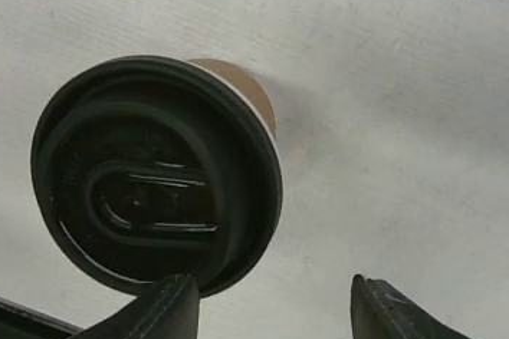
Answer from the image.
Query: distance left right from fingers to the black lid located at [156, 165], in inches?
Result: Left by 1.4 in
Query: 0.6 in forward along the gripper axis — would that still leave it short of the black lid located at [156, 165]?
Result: Yes
